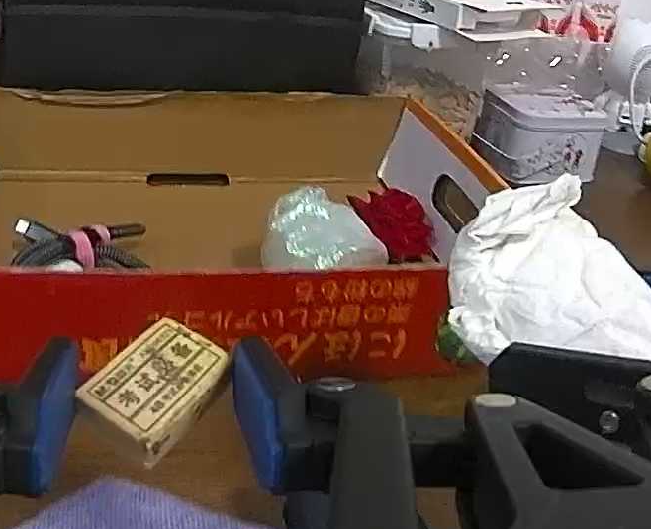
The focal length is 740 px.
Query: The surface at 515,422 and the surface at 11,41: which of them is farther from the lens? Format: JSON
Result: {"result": "surface at 11,41"}
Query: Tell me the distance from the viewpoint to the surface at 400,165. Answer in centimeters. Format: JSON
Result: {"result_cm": 54.3}
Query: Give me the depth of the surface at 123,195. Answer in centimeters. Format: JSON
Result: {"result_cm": 49.6}
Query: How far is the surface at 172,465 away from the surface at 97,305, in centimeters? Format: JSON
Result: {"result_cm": 7.6}
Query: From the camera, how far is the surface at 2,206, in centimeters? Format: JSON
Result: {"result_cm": 45.4}
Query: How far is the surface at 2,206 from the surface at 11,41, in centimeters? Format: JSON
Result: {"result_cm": 11.3}
